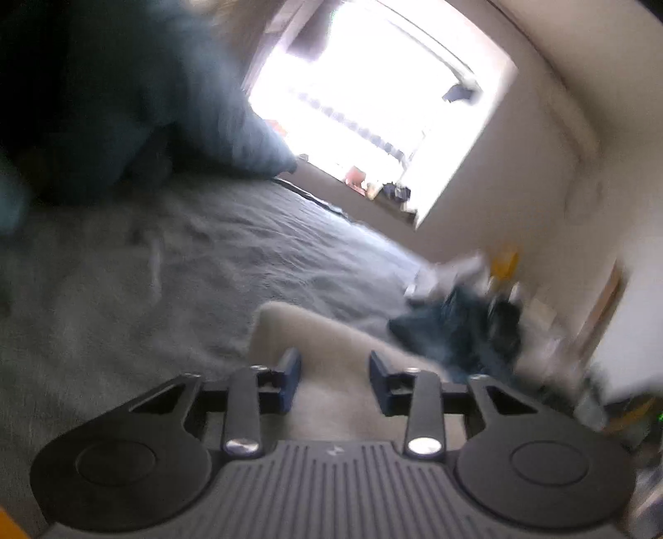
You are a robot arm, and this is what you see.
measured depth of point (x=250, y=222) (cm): 46.5
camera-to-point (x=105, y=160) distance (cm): 20.3
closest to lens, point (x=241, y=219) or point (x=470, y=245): point (x=241, y=219)
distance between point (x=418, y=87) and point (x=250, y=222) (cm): 252.3
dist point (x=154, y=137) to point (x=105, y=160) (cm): 10.7
